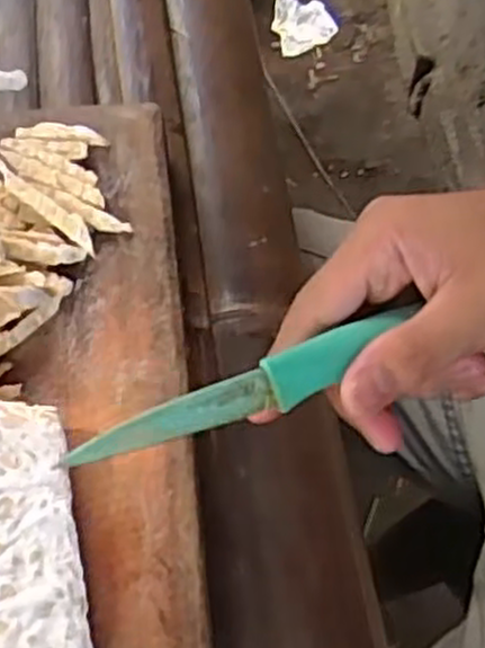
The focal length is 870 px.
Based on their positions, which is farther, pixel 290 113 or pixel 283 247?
pixel 290 113

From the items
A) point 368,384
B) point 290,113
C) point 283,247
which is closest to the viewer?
point 368,384

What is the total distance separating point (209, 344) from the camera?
40.0 centimetres

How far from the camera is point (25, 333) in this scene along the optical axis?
0.358 metres

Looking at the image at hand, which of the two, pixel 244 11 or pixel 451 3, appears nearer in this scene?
pixel 244 11

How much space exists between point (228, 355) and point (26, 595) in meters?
0.149

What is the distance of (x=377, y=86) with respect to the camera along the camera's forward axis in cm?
127.8

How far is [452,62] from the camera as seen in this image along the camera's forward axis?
1.132 m

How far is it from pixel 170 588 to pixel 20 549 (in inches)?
2.22

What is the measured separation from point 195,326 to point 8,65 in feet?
0.626

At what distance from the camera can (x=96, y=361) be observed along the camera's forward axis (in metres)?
0.353

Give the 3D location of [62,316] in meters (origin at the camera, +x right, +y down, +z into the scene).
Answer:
(-0.076, -0.004, 0.364)

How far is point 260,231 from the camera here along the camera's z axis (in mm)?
438

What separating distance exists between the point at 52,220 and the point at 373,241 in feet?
0.466

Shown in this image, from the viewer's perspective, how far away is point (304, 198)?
47.03 inches

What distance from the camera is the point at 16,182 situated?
37.5 centimetres

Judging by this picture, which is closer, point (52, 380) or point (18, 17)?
point (52, 380)

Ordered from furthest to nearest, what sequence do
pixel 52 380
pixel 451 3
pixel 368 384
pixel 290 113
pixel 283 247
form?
pixel 290 113 > pixel 451 3 > pixel 283 247 > pixel 52 380 > pixel 368 384

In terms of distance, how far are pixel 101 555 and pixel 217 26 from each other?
1.014ft

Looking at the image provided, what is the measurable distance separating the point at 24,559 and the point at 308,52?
3.749 feet

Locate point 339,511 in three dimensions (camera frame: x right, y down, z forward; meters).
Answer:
(0.042, 0.080, 0.397)

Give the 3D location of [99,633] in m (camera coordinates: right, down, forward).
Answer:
(-0.050, 0.105, 0.311)

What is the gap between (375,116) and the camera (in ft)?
4.103
